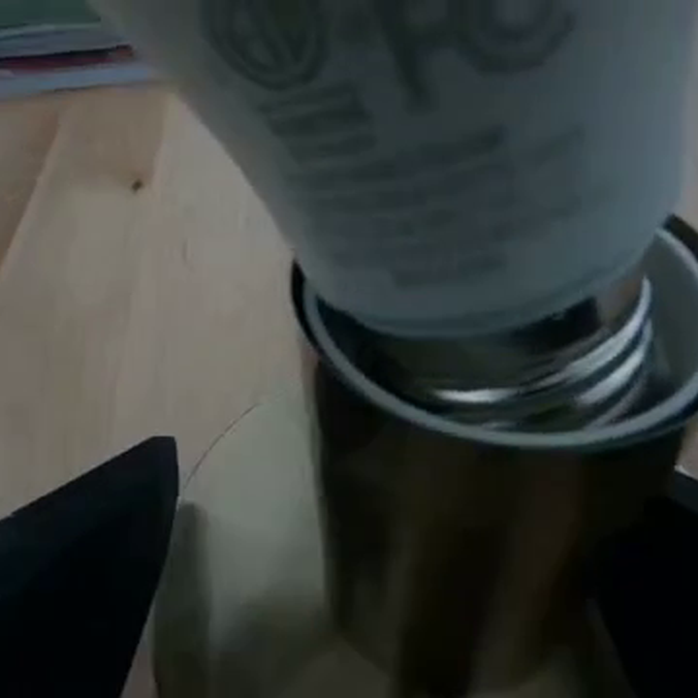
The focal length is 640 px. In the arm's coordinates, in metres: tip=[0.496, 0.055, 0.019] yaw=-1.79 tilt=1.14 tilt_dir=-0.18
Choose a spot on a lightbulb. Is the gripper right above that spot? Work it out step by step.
Lightbulb: at (460, 134)
Spot straight below the gripper: (371, 532)
Offset right in the picture ≈ 0.006 m
Offset up in the picture ≈ -0.020 m (measured in the arm's xy plane; from this camera angle, the point appears above the landing spot)
Picture right, in the arm's axes = (cos(yaw), sin(yaw)) = (cos(-1.79), sin(-1.79)) = (-0.217, -0.976)
Picture up, in the arm's axes = (-sin(yaw), cos(yaw)) = (0.976, -0.217)
Move = offset right * picture right + offset up * picture up = 0.006 * (-0.217, -0.976) + (-0.020) * (0.976, -0.217) = (-0.021, -0.002) m
Goal = tip + move = (0.496, 0.055) + (-0.021, -0.002) = (0.475, 0.053) m
Length of the move = sqrt((-0.021)^2 + (-0.002)^2) = 0.021 m
Lined up (within 0.02 m)? 0.021 >= 0.02, so no
